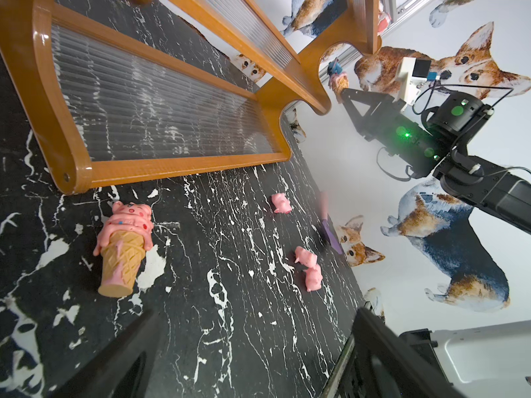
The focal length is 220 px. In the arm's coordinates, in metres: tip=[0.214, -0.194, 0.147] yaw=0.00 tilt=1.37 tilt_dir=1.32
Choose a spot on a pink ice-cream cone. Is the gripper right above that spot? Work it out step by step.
Pink ice-cream cone: at (123, 248)
Spot straight below the gripper: (107, 363)
Error right in the image ≈ -0.032 m, ignoring height (the point only appears right of the landing spot because of the viewpoint)
Error up in the image ≈ 0.059 m
Image right, in the arm's axes = (cos(yaw), sin(yaw)) = (cos(0.00), sin(0.00)) = (1.000, 0.000)
Image up, in the arm's axes = (-sin(yaw), cos(yaw)) = (0.000, 1.000)
Move = error right × image right + error up × image up = -0.032 × (1.000, 0.000) + 0.059 × (0.000, 1.000) = (-0.032, 0.059) m
Goal = tip + move = (0.214, -0.194) + (-0.032, 0.059) = (0.182, -0.135) m
Length of the move = √((-0.032)² + 0.059²) = 0.067 m
Lined up (within 0.02 m)? 0.067 ≥ 0.02, so no
